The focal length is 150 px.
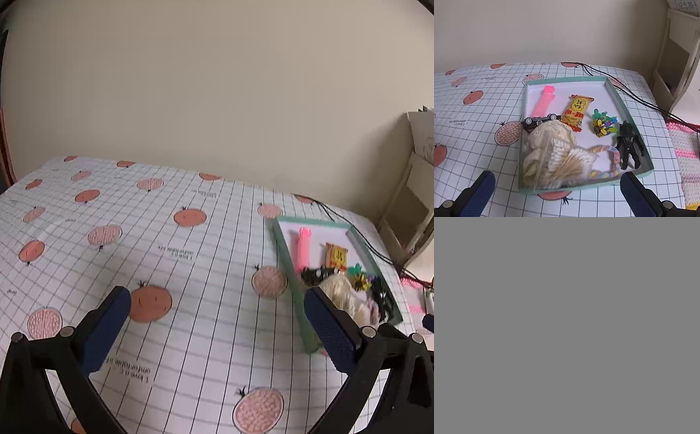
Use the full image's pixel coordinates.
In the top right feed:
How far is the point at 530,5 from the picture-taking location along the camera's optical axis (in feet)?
1.490

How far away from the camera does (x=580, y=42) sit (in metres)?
0.539

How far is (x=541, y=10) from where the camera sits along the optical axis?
467 mm

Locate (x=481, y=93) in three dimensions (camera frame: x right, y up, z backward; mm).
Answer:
(-265, 53, -419)

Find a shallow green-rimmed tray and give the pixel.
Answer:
(601, 107)

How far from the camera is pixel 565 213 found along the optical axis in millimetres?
191

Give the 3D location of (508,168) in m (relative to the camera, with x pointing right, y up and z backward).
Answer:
(-0.107, -0.107, -0.245)

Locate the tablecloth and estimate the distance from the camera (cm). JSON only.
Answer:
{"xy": [455, 126], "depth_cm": 31.7}

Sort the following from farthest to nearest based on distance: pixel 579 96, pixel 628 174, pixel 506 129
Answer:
pixel 579 96 > pixel 506 129 > pixel 628 174

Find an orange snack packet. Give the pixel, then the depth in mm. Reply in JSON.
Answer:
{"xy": [576, 111], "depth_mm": 316}

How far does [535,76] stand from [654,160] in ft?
1.344

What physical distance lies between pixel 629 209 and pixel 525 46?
0.615m

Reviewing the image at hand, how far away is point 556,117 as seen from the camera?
0.276 meters

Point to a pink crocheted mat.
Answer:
(691, 155)

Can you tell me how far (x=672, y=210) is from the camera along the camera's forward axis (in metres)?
0.050

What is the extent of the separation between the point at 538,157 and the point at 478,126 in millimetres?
204

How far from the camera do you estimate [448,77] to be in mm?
536

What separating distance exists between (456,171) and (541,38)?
1.706ft

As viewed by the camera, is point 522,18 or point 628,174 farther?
point 522,18

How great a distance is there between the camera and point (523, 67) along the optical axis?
532 millimetres

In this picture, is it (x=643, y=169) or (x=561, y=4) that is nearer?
(x=643, y=169)

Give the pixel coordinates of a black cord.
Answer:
[635,98]

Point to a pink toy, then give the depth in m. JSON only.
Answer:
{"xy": [543, 101], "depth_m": 0.343}
